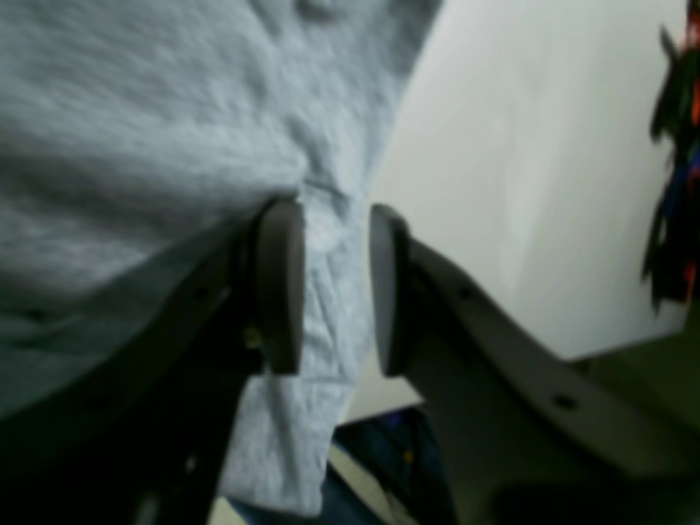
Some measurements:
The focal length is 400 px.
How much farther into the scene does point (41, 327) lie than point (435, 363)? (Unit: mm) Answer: 24
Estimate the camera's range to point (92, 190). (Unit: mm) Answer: 103
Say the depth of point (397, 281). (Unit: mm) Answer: 91
